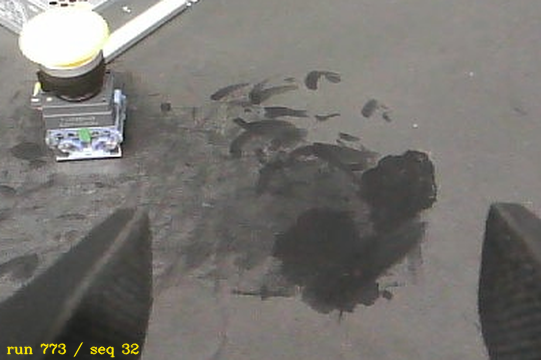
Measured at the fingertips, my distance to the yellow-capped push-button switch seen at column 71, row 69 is 0.233 meters.
